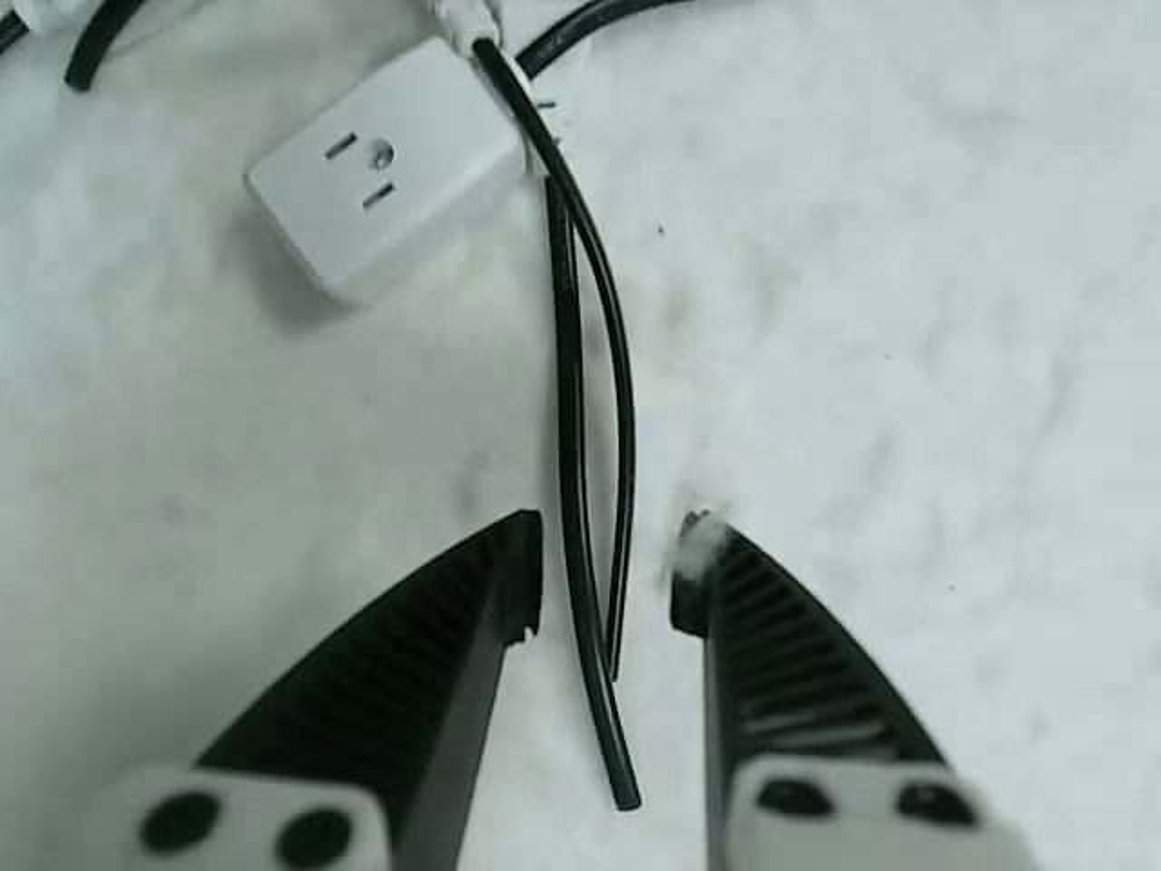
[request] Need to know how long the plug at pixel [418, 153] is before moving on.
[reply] About 1.9 in.
